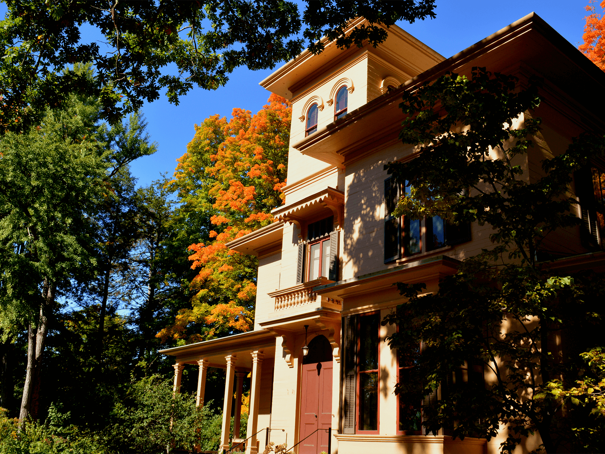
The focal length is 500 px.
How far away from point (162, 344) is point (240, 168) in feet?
38.8

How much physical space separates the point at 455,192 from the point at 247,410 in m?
24.5

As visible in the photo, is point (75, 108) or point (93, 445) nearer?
point (93, 445)

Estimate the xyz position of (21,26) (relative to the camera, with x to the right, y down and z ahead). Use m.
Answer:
(-4.56, -3.26, 8.07)

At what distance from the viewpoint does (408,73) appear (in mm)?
16849

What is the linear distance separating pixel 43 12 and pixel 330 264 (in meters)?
9.24

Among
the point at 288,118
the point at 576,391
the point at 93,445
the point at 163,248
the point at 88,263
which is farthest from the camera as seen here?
the point at 163,248

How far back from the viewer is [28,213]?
73.7ft

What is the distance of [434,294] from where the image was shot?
324 inches

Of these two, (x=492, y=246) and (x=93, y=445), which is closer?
(x=492, y=246)

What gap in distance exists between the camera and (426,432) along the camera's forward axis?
7782mm

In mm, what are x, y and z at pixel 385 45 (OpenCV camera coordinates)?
(2641, -5787, 16031)

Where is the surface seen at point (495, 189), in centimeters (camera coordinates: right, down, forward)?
(277, -54, 723)

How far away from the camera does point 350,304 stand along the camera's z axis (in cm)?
1181

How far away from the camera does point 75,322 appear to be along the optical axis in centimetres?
2962

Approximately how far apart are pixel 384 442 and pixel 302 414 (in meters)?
4.92

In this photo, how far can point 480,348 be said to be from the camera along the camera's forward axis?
6.79 m

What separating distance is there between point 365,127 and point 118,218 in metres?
24.3

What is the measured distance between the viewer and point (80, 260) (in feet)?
74.2

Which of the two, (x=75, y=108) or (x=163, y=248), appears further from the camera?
(x=163, y=248)

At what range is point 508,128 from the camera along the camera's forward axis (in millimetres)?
7588

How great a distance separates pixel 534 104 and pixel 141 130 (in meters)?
29.8

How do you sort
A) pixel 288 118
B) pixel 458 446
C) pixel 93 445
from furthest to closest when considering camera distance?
pixel 288 118 > pixel 93 445 > pixel 458 446
